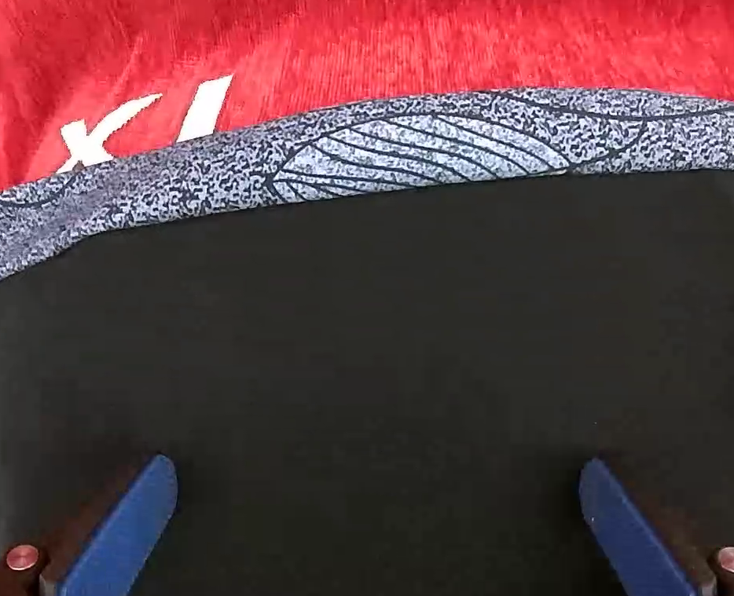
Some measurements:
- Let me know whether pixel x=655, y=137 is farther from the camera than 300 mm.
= No.
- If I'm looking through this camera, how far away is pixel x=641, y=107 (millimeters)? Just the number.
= 126
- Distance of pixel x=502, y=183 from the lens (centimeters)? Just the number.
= 13.4
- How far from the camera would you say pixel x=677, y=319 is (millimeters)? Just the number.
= 115
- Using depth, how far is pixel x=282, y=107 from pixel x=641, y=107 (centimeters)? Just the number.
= 12.6
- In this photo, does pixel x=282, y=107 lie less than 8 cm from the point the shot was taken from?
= No.
